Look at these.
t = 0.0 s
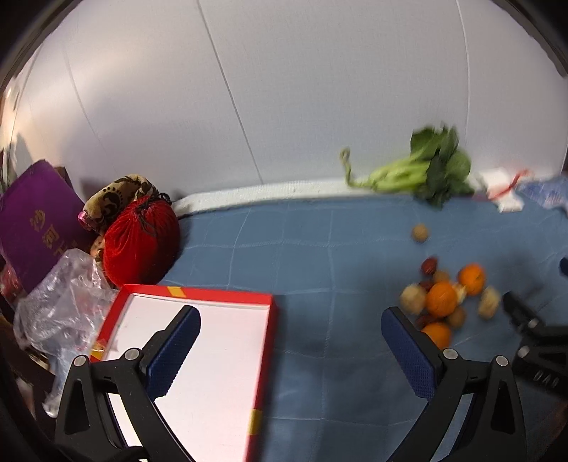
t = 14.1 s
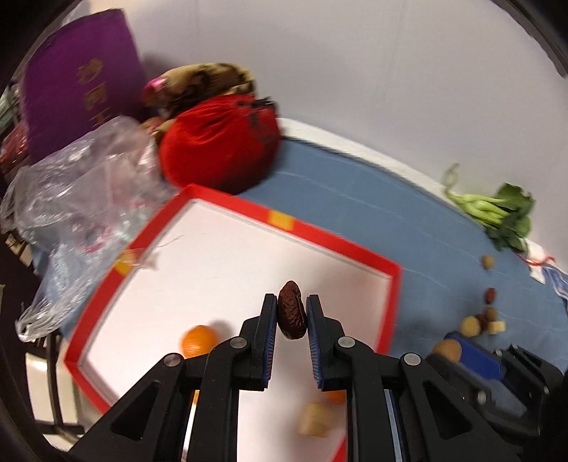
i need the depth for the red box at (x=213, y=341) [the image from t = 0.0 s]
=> 224 mm.
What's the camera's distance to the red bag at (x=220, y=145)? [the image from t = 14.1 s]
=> 231 mm.
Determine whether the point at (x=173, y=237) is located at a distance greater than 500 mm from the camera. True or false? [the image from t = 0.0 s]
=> False.
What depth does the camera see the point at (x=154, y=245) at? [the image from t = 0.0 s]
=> 291 mm.
